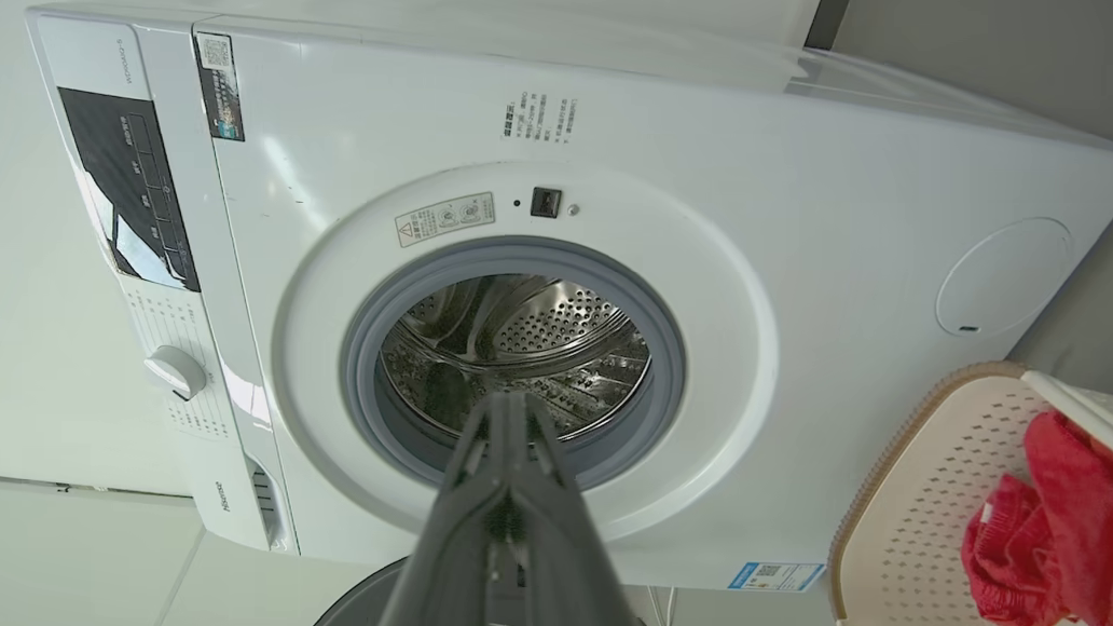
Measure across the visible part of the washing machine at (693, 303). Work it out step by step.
Physical span ≈ 80.9 cm
Edge pixels: (105, 259), (1025, 328)
Span in the image = sqrt((1025 - 105)^2 + (328 - 259)^2) = 923 px
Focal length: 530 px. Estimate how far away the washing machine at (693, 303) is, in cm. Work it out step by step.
Distance from the camera = focal length * physical span / span in the image = 530 * 80.9 / 923 = 46.5 cm
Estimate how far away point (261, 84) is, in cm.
34.7
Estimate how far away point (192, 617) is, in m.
1.18
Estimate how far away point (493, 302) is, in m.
0.89
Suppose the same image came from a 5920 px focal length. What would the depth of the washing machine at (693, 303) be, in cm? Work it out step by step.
Distance from the camera = focal length * physical span / span in the image = 5920 * 80.9 / 923 = 518.9 cm
